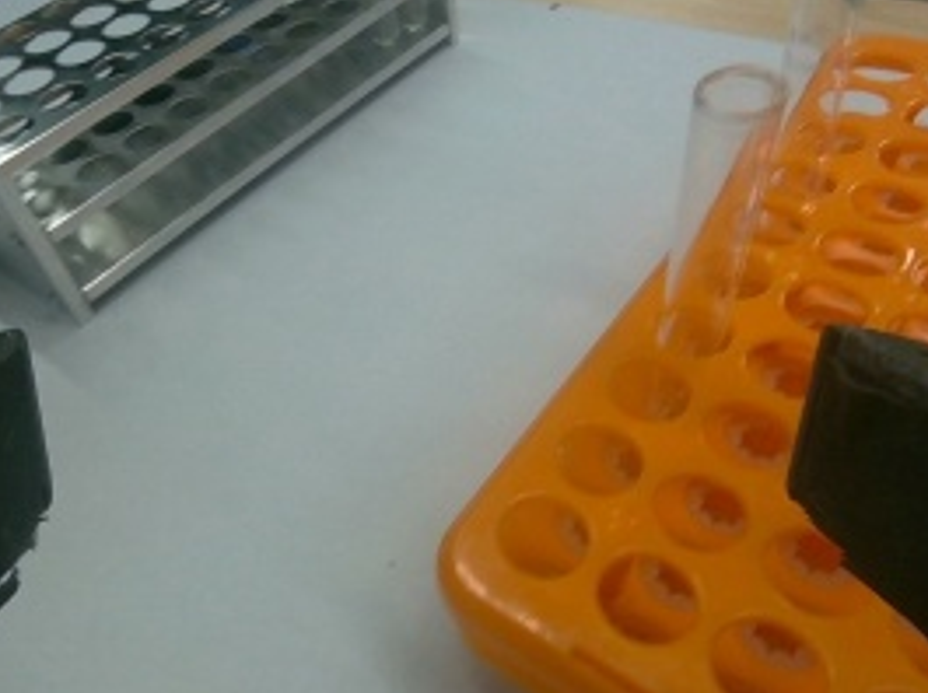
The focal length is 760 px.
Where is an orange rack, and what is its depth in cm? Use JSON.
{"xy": [656, 596], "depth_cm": 14.5}
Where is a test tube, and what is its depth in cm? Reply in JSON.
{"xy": [744, 89], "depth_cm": 13.2}
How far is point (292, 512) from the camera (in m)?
0.225
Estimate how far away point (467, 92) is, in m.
0.364
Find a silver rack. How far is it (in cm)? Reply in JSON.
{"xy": [99, 124], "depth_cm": 28.9}
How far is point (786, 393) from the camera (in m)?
0.170
